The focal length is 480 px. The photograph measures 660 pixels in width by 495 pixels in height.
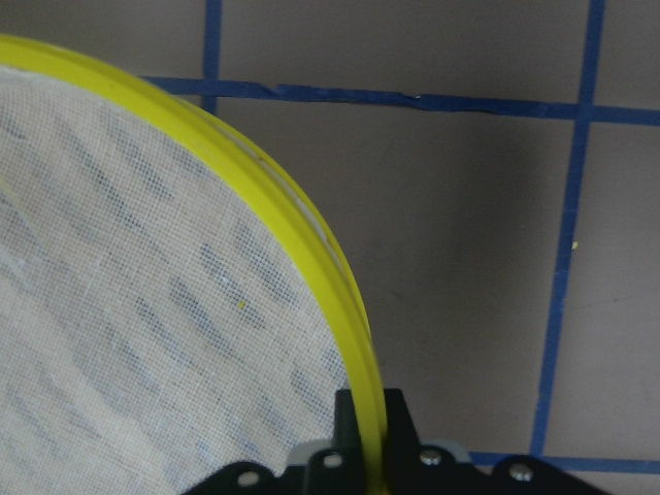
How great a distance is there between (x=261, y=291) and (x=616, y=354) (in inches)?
11.09

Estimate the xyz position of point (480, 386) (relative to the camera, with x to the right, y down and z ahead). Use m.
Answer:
(0.101, 0.095, 0.327)

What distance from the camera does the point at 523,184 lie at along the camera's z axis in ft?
1.01

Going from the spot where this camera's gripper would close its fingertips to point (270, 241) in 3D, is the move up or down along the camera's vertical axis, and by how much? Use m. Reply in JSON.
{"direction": "up", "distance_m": 0.059}

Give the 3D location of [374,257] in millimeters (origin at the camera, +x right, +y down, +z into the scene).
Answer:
(28, 6, 314)

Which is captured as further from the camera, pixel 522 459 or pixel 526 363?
pixel 526 363

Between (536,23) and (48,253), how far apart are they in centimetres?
29.2

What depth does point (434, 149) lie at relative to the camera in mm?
304

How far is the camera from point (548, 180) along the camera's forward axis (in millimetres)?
307

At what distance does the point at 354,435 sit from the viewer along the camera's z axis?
12.8 cm

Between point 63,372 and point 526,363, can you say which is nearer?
point 63,372

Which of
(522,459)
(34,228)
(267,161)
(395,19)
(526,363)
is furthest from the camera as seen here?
(526,363)

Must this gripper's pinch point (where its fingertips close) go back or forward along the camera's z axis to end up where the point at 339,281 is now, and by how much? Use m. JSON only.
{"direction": "back", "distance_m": 0.038}

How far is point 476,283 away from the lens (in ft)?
1.04

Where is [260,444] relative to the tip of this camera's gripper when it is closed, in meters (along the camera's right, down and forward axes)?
(-0.036, 0.010, 0.004)

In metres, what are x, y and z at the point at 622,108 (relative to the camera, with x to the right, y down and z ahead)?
(0.182, -0.087, 0.300)

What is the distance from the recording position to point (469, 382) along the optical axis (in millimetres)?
327

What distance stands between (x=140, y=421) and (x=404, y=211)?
199 millimetres

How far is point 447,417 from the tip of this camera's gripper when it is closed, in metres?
0.19

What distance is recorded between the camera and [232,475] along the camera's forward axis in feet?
0.35

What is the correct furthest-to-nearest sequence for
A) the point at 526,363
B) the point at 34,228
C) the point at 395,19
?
the point at 526,363 > the point at 395,19 > the point at 34,228

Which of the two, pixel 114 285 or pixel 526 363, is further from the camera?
pixel 526 363

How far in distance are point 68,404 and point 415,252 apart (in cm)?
21.2

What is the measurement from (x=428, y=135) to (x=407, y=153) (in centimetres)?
1.7

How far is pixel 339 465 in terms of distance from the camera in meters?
0.11

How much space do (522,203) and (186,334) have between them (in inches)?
9.22

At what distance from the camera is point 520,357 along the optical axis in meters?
0.33
